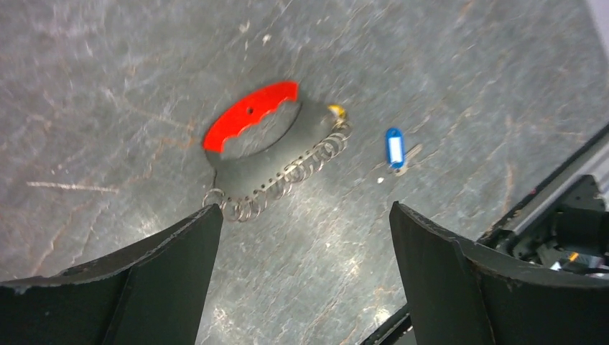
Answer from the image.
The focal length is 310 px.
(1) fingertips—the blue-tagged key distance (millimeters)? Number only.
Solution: 253
